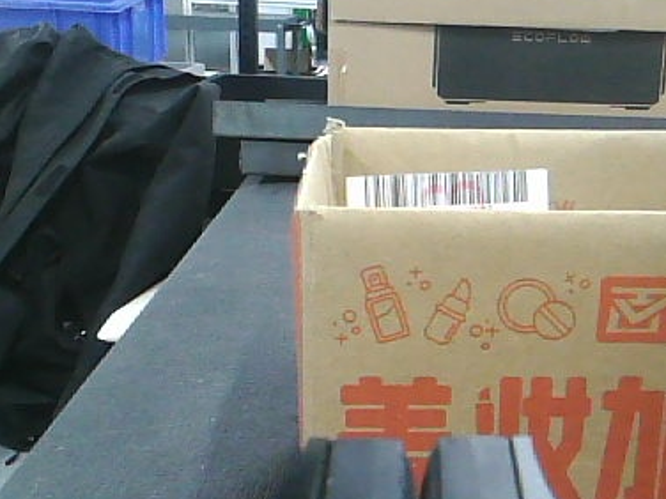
Question: How far would I have to move to get from the point at column 121, row 105 to the point at column 532, row 345 in a straight line? (Unit: centimetres) Leave out the unit.
Answer: 90.0

Question: The point at column 555, row 475 and the open red-printed carton seen at column 601, row 391: distance? (Unit: centimetres) Leave out the unit.
Answer: 3.5

Question: What's the distance between the point at column 604, row 476 and the point at column 355, row 25? (Unit: centimetres) Leave out the unit.
Answer: 68.3

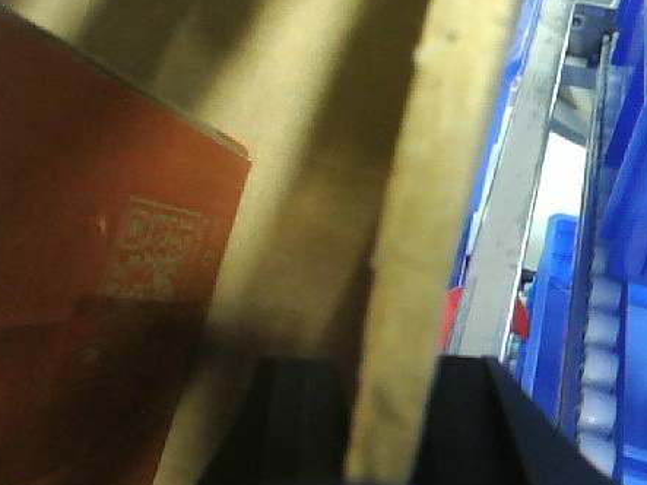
Question: How far would I have to move to get from the point at column 383, row 418 to the point at column 50, row 241 in a straight line? (Unit: centimetres) Leave out the unit.
Answer: 10.9

Question: The plain cardboard wall seen at column 443, row 149 and the point at column 472, row 181: distance? (Unit: centimetres) Leave out the unit.
Answer: 0.5

Question: What's the distance between the point at column 414, row 449 and the square code seen at column 157, row 249? (Unit: centimetres) Leave out the unit.
Answer: 14.2

